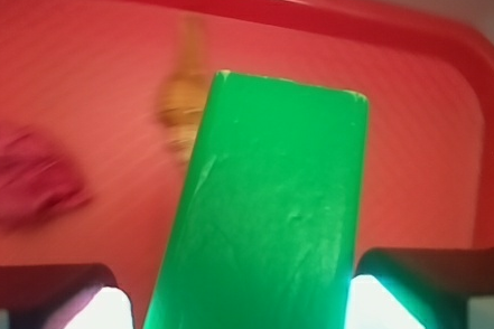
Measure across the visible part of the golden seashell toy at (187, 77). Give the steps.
True size ≈ 6.9 cm
Edges: (168, 146), (203, 23)
Size in the image = √((203 − 168)² + (146 − 23)²) = 128 px
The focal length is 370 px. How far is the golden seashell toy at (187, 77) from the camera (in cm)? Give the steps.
Distance from the camera = focal length × true size ÷ size in the image = 370 × 6.9 ÷ 128 = 19.9 cm
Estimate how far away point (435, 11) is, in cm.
20.0
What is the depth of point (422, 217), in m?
0.215
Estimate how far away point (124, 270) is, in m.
0.190
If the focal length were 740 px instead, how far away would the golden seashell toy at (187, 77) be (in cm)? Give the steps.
Distance from the camera = focal length × true size ÷ size in the image = 740 × 6.9 ÷ 128 = 39.9 cm
